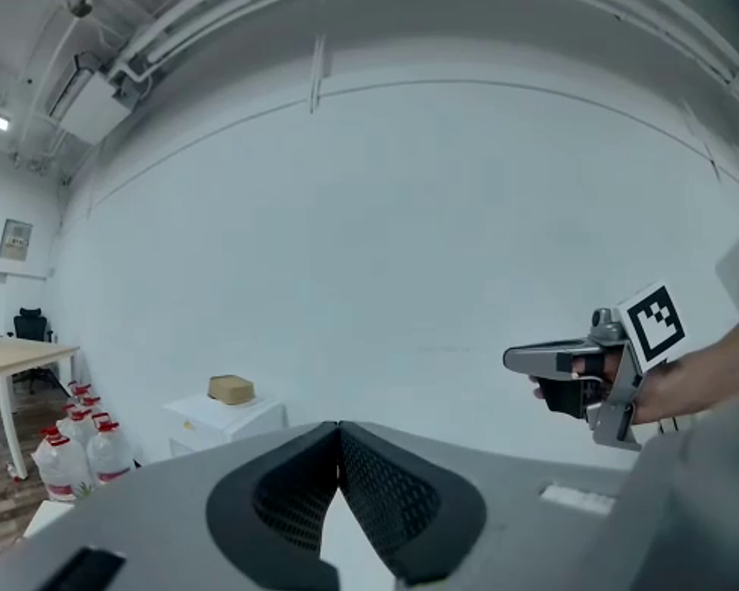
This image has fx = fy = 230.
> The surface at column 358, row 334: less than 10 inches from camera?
No.
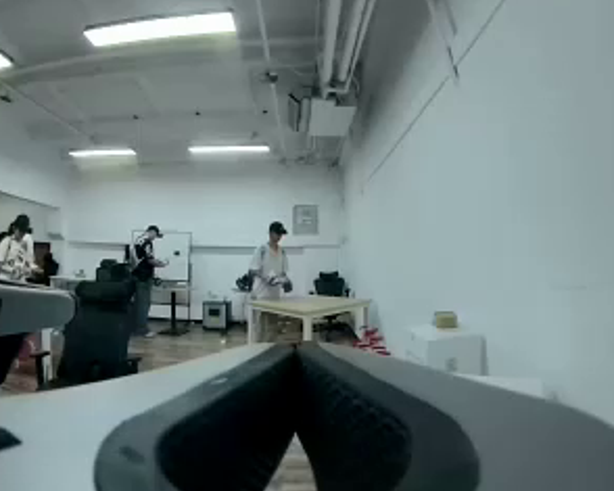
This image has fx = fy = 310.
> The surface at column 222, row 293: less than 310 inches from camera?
Yes.
